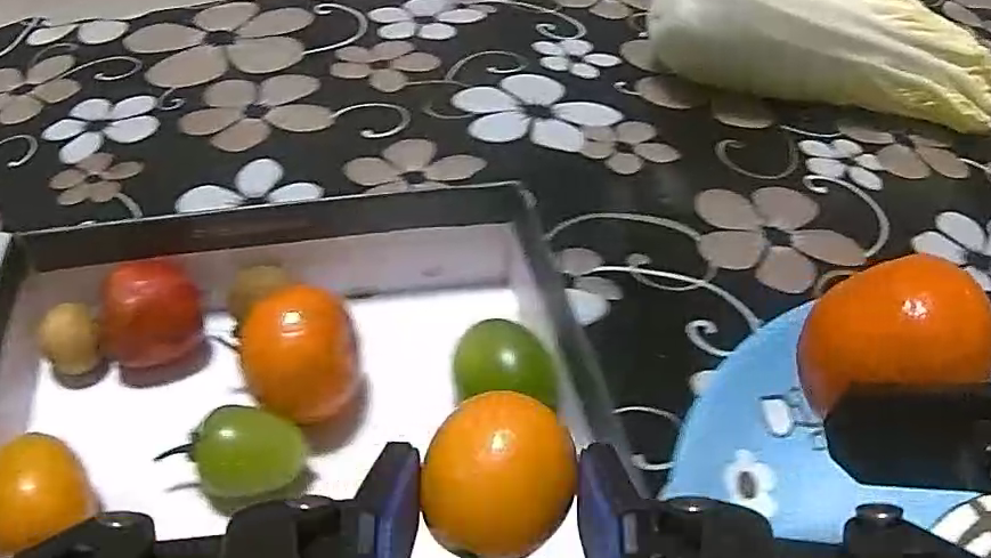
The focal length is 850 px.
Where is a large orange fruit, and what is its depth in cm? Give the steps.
Pixel: (298, 352)
Edges: (287, 281), (312, 432)
Size in the image = sqrt((312 - 287)^2 + (432 - 281)^2) = 153 px
Physical size: about 4.3 cm
Distance from the camera = focal length * physical size / size in the image = 850 * 4.3 / 153 = 23.9 cm
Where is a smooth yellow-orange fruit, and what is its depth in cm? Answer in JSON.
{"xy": [497, 477], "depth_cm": 14.6}
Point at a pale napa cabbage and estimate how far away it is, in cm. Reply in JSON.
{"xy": [822, 30], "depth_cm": 38.0}
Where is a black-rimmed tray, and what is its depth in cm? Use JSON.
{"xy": [535, 260], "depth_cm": 26.6}
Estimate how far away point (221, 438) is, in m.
0.21
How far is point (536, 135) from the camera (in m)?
0.38
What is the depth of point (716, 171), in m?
0.37
